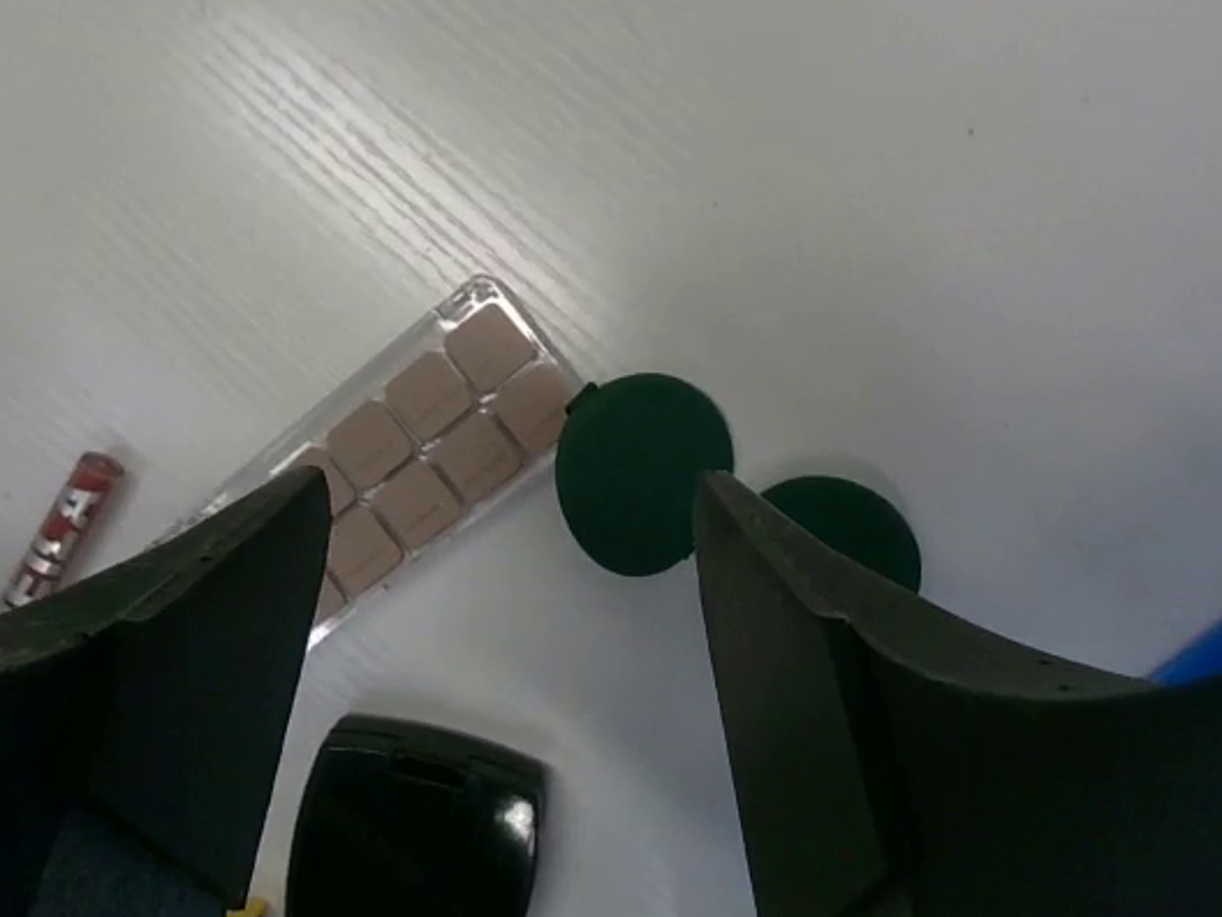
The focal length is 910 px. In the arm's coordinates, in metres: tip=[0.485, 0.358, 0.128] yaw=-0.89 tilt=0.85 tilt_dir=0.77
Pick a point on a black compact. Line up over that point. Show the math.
Black compact: pixel (422, 816)
Spot straight below the gripper: (554, 439)
Gap right in the image ≈ -0.035 m
Gap up in the image ≈ -0.103 m
Image right, in the arm's axes = (cos(yaw), sin(yaw)) = (cos(-0.89), sin(-0.89)) = (0.629, -0.777)
Image up, in the arm's axes = (-sin(yaw), cos(yaw)) = (0.777, 0.629)
Move = gap right * image right + gap up * image up = -0.035 * (0.629, -0.777) + (-0.103) * (0.777, 0.629) = (-0.102, -0.038) m
Target = tip + move = (0.485, 0.358) + (-0.102, -0.038) = (0.383, 0.320) m
Distance to move = sqrt((-0.102)^2 + (-0.038)^2) = 0.109 m
Lined up before moving (within 0.02 m)? 0.109 >= 0.02, so no
